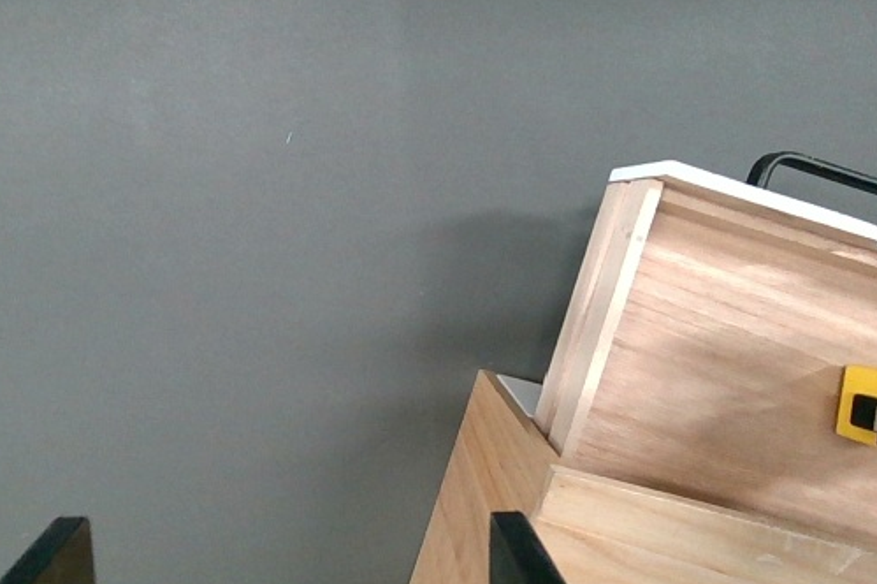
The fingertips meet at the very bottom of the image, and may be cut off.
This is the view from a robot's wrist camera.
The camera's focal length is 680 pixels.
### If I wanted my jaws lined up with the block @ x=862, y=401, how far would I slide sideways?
Roughly 35.3 centimetres right for the block @ x=862, y=401.

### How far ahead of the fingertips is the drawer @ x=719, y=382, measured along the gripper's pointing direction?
Still 30.1 centimetres.

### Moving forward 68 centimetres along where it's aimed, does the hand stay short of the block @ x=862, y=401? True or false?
false

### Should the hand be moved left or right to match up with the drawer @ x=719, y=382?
Right, I think.

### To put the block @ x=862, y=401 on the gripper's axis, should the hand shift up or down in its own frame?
The gripper should go down.

